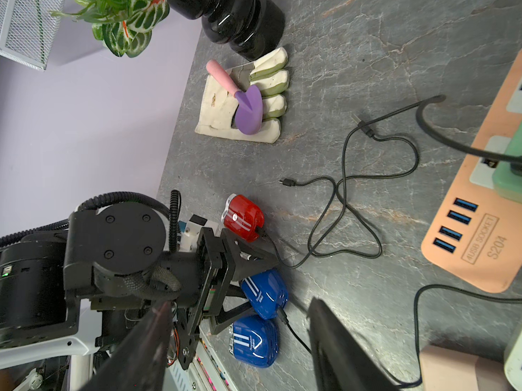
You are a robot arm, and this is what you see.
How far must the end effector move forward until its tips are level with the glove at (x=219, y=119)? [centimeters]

Still 40.8 cm.

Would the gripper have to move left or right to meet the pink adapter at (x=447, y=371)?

Going by the photo, right.

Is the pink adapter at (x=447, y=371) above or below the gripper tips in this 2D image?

The pink adapter at (x=447, y=371) appears below the gripper tips in the 2D image.

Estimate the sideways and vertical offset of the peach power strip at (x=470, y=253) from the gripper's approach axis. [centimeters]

Move 16.2 cm to the right and 3.0 cm down.

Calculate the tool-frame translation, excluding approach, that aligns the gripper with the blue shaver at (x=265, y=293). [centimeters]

In the gripper's own frame, pointing the fingers straight at the blue shaver at (x=265, y=293) calls for a shift of 3.3 cm to the right and 15.3 cm down.

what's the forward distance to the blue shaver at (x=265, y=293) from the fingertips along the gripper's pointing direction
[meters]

I'd say 0.136 m.

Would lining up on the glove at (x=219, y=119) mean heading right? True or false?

false

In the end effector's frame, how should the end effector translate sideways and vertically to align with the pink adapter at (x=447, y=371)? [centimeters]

The alignment correction needed for the pink adapter at (x=447, y=371) in the gripper's frame is 14.7 cm to the right and 10.0 cm down.

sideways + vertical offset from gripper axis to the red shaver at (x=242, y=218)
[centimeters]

In the tool frame, pointing the fingers straight at the red shaver at (x=242, y=218) calls for a shift of 0.6 cm to the right and 11.4 cm down.

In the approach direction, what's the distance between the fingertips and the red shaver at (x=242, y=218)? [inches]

8.8 in in the pointing direction.

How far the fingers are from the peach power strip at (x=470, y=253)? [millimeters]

Close to 177 mm.

